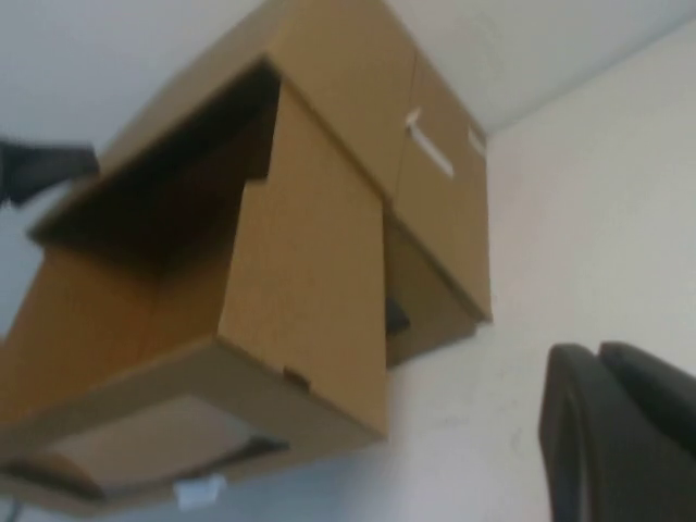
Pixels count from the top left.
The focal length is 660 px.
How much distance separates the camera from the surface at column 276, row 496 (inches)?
21.2 inches.

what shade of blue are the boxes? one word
Brown

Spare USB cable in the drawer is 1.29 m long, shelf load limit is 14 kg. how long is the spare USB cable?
The spare USB cable is 1.29 m long.

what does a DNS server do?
It translates domain names into IP addresses.

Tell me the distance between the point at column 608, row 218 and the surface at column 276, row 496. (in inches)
13.6 inches.

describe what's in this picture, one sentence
A blurry, tilted view of brown cardboard boxes, one with an open side, on a pale surface, with a dark gripper part at the lower right.

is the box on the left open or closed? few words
Open on one side

